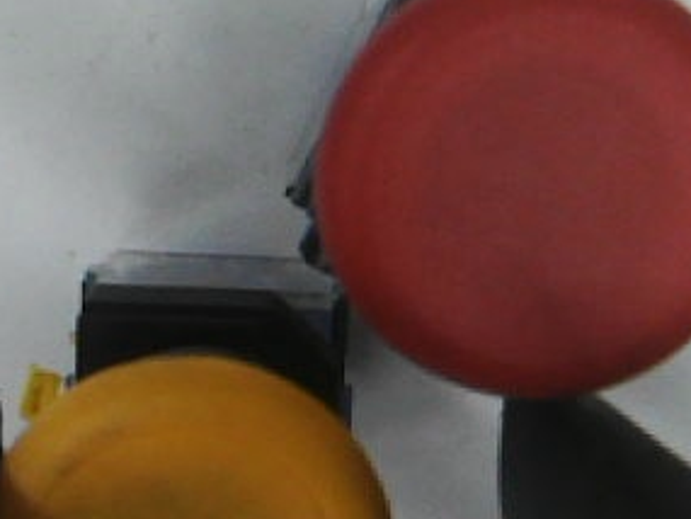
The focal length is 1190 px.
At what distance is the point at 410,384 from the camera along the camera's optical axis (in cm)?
18.5

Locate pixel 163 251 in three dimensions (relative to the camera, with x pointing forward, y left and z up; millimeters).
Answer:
(178, 27, 1)

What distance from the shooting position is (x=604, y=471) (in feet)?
0.35

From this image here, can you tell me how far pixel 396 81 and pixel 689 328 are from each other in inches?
1.34

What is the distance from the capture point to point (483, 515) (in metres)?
0.19

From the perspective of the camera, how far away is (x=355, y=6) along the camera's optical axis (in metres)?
0.17

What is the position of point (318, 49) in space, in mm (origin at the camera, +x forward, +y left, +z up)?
(173, 4, 31)

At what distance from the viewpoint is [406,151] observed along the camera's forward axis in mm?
103

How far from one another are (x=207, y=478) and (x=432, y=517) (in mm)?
88

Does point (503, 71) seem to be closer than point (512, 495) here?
Yes

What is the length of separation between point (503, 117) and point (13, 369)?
0.10 m

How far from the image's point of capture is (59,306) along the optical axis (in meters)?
0.18

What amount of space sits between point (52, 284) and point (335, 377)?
0.06 m

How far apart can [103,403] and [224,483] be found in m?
0.01

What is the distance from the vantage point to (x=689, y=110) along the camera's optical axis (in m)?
0.10

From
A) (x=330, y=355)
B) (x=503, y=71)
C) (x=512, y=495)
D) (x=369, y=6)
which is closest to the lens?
(x=503, y=71)

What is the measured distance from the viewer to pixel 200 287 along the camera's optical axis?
145 millimetres

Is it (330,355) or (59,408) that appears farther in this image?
(330,355)

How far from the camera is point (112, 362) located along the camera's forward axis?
139mm

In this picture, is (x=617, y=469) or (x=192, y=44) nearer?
(x=617, y=469)

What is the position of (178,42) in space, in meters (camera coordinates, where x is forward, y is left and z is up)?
(0.171, 0.024, 0.032)

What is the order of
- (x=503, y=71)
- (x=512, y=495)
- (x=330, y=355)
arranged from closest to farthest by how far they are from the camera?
(x=503, y=71) < (x=512, y=495) < (x=330, y=355)
